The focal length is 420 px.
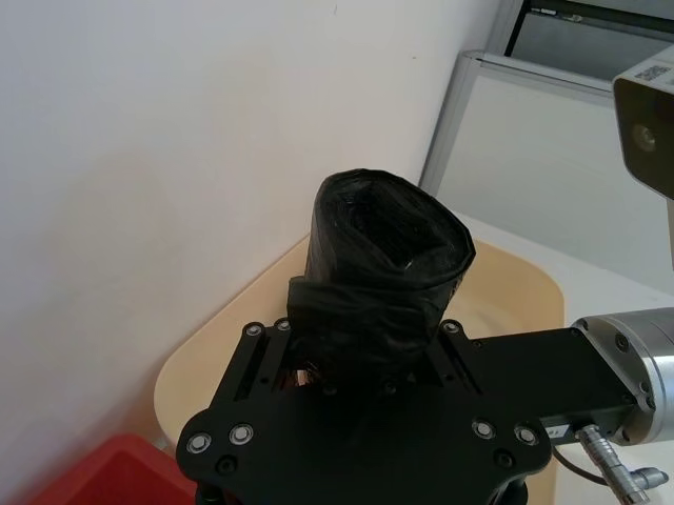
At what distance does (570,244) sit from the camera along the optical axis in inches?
30.17

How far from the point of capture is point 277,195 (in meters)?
0.342

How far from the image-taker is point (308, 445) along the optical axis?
10.9 cm

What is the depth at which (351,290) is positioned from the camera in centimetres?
11.6

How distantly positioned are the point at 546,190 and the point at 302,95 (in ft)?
1.932

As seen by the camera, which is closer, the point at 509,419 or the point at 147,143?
the point at 509,419

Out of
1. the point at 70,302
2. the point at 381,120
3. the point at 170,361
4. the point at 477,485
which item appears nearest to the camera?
the point at 477,485

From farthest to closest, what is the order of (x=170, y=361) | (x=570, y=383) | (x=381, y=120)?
(x=381, y=120) > (x=170, y=361) > (x=570, y=383)

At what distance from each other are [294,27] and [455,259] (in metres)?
0.218

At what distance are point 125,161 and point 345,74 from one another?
0.748 ft

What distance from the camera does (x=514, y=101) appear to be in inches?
27.56

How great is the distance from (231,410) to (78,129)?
129mm

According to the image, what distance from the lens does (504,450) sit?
10.6cm

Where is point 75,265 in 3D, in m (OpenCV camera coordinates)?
(-0.121, 0.005, 0.190)

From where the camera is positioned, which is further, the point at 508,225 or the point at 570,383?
the point at 508,225

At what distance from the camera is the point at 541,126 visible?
70.0 centimetres

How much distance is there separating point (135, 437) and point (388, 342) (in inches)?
6.94

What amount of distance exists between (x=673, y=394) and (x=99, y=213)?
24.5 centimetres

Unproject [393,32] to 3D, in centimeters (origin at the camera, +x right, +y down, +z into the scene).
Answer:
(5.8, -22.3, 41.4)

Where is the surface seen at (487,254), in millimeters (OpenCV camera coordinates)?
(169, 0, 463)

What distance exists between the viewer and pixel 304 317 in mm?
124

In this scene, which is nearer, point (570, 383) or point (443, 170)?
point (570, 383)

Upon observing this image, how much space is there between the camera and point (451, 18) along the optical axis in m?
0.576
